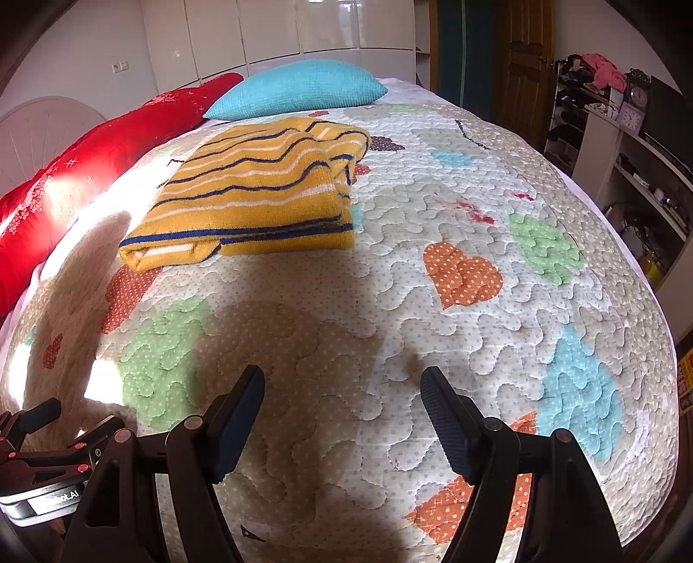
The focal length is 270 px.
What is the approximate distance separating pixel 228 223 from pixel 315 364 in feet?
0.355

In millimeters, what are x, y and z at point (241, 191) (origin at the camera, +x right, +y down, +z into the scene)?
(-73, -78, 173)

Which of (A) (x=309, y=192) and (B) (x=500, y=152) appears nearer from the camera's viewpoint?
(A) (x=309, y=192)

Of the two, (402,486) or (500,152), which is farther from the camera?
(500,152)

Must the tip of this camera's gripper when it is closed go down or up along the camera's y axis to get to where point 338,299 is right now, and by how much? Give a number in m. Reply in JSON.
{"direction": "up", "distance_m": 0.036}

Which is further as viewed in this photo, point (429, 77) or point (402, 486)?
point (429, 77)

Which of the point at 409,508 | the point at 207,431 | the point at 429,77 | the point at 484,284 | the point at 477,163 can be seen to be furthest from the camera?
the point at 429,77

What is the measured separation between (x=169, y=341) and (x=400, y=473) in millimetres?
161

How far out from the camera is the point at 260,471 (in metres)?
0.106

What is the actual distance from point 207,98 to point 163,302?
0.974 meters

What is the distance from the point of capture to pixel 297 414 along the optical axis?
0.124 metres

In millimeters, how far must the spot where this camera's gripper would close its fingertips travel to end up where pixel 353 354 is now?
15

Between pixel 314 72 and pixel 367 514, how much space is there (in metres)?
0.714

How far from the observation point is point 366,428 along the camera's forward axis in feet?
0.383

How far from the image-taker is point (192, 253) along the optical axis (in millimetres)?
190

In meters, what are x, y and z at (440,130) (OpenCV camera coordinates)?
(0.163, -0.278, 0.354)

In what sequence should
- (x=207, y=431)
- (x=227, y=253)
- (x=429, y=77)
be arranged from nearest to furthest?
(x=207, y=431)
(x=227, y=253)
(x=429, y=77)

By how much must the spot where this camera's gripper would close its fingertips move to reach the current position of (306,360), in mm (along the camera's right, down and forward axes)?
(-20, -2, 12)

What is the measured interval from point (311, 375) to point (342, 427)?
0.106 ft

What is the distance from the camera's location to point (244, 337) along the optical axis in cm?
15.2

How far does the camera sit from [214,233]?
165 millimetres

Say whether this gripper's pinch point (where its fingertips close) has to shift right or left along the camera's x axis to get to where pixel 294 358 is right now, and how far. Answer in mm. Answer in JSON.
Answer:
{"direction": "left", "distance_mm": 27}

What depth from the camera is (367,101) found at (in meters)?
0.486

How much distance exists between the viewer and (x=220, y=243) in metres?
0.191

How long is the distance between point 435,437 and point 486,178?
0.276 m

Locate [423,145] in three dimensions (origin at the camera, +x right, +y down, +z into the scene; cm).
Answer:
(11.6, -21.8, 32.1)

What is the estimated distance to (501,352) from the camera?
0.130 meters
